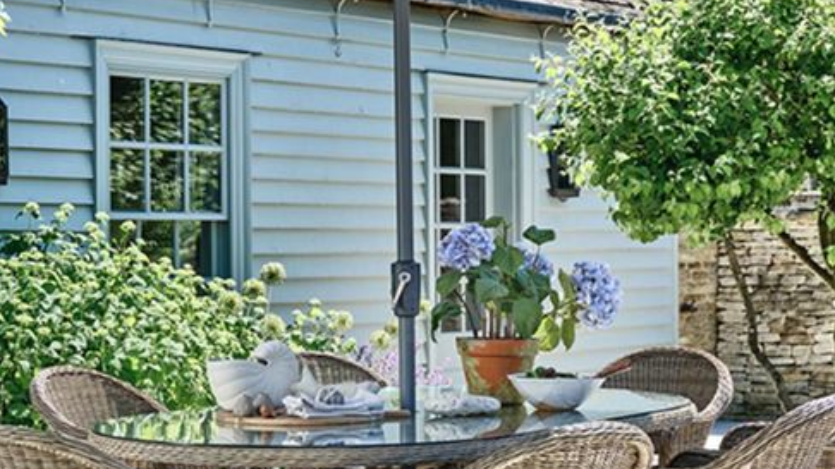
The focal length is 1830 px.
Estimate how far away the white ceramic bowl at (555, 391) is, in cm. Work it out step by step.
Endpoints: (511, 382), (601, 383)
True span ≈ 27.7 cm
Span in the image = √((601 - 511)² + (383 - 382)²) = 90 px
Distance from the camera = focal length · true span / span in the image = 1830 · 27.7 / 90 = 563.2 cm
